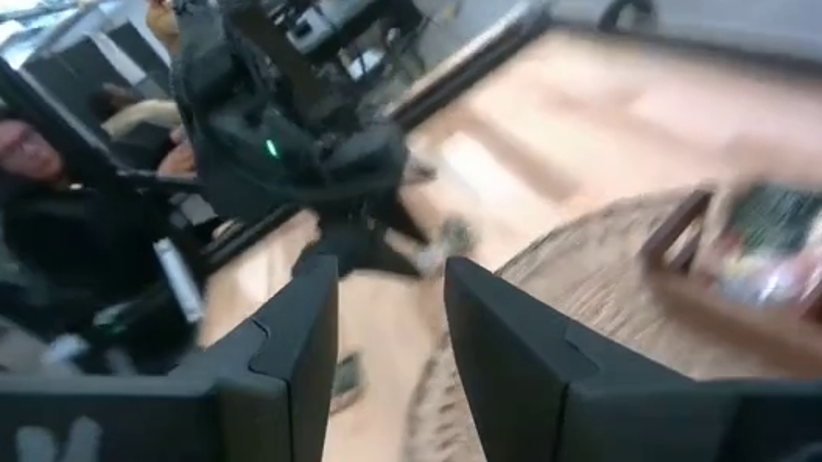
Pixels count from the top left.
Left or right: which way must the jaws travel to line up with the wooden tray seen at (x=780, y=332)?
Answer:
right
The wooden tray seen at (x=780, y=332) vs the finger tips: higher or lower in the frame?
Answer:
lower
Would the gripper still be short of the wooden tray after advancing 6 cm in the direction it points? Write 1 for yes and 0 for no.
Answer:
1
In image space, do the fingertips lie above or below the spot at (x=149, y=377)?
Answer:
above
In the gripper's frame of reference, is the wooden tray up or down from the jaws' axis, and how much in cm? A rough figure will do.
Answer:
down by 11
